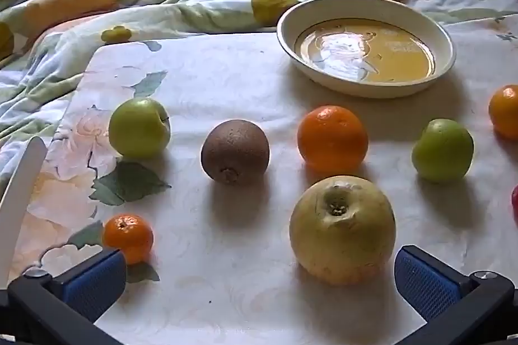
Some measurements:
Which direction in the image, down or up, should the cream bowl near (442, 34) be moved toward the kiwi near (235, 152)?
down

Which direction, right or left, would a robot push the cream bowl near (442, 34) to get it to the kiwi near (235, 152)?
left

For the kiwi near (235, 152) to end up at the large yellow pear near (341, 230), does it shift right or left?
right

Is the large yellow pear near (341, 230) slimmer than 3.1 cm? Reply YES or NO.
NO

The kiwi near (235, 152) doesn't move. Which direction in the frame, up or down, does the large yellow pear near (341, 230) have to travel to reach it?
up

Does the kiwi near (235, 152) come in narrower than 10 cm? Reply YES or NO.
YES

